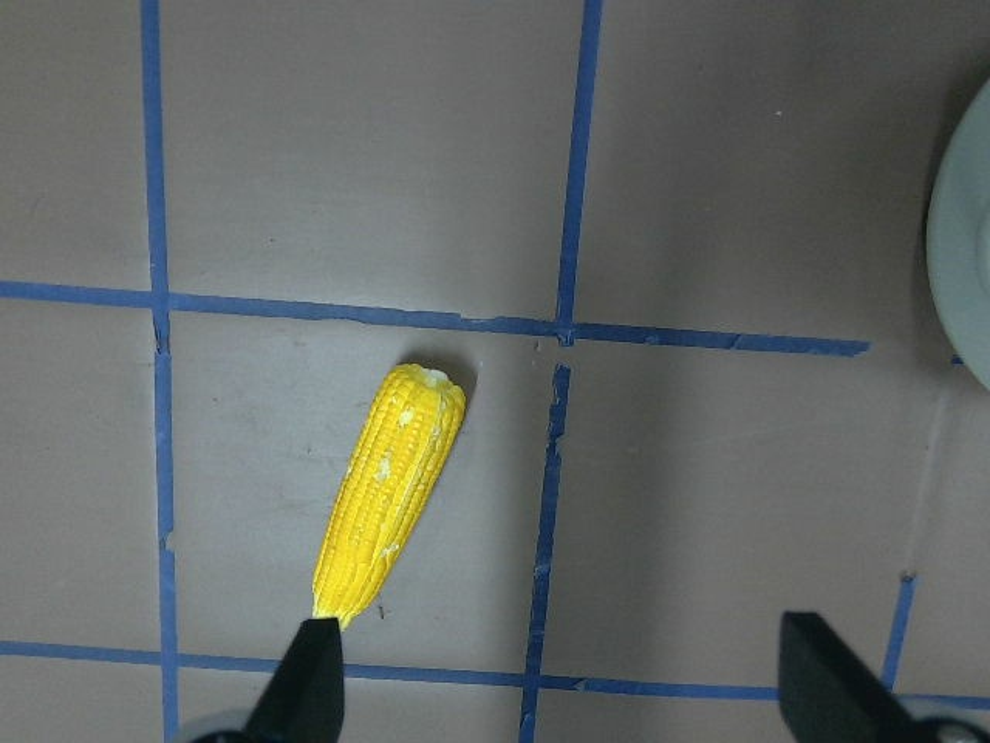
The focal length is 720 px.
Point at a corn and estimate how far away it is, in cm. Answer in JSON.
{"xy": [418, 409], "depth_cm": 39.0}
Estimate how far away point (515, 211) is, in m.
0.41
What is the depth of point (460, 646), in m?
0.47
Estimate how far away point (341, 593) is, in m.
0.42
